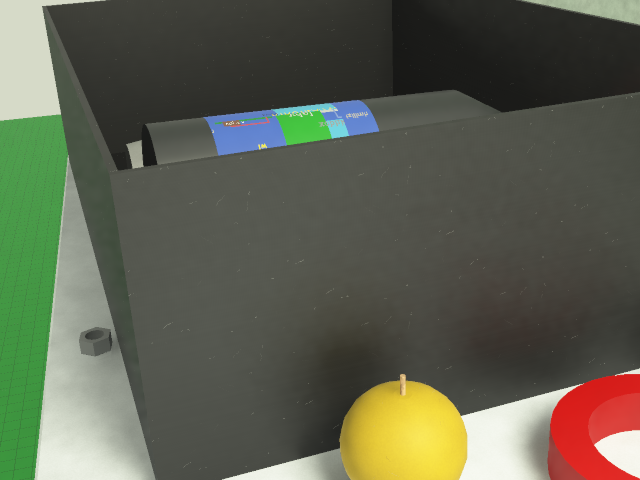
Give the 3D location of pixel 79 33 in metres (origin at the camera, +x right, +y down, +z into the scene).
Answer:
(-0.256, -0.220, 0.893)

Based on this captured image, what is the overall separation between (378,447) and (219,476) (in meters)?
0.097

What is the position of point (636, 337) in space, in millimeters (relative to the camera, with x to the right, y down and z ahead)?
(186, 57, 493)

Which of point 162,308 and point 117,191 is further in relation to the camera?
point 162,308

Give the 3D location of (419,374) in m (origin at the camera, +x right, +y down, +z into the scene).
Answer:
(0.053, 0.072, 0.448)

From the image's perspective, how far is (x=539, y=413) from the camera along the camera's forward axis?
0.468m

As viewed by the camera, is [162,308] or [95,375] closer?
[162,308]

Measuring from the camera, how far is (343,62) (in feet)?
3.298

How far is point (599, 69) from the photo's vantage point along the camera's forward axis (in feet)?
2.154

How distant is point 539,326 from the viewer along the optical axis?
0.465 meters

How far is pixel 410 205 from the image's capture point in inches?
16.06

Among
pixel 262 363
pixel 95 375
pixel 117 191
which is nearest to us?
pixel 117 191

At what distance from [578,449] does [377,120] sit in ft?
0.904

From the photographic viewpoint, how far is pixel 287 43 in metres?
0.974

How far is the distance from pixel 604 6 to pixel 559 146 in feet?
13.129

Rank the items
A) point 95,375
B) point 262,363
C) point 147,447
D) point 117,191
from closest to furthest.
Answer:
point 117,191
point 262,363
point 147,447
point 95,375

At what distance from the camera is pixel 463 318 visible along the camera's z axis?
0.444 metres

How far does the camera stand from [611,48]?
25.15 inches

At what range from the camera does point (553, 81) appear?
28.24 inches

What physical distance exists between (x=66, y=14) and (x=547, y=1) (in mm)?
3966

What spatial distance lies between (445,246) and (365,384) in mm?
84

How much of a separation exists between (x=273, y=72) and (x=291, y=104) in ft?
0.148

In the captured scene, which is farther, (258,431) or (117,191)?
(258,431)
